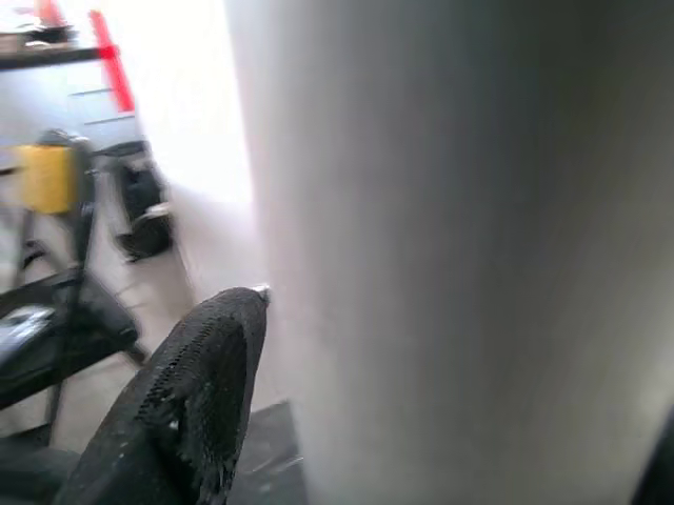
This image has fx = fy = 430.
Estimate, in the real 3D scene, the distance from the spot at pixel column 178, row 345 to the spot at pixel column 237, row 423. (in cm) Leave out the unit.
1.9
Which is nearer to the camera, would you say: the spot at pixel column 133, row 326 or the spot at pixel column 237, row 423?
spot at pixel column 237, row 423
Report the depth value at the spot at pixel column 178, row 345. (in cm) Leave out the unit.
7.0
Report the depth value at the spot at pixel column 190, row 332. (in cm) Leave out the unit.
7.3
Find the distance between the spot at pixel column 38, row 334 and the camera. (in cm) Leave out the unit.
81.5
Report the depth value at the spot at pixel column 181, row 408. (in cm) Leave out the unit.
6.3
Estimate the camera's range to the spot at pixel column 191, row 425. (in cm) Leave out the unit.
6.4
